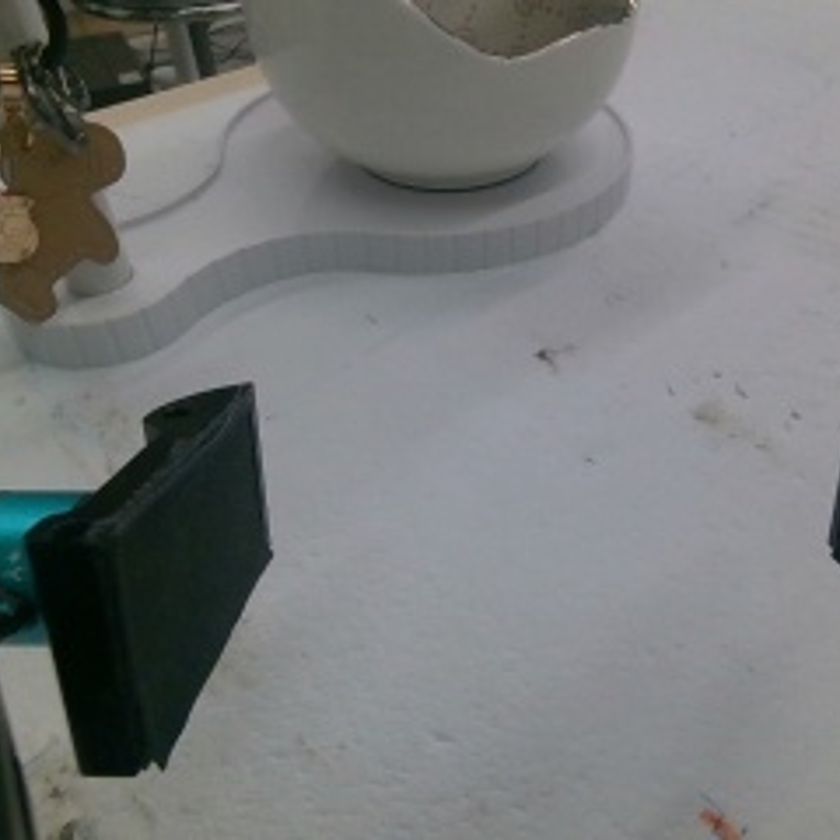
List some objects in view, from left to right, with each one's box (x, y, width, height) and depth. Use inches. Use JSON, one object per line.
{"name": "gray wavy tray", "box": [7, 94, 623, 274], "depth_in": 10.8}
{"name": "white ceramic bowl", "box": [245, 0, 392, 189], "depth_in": 9.1}

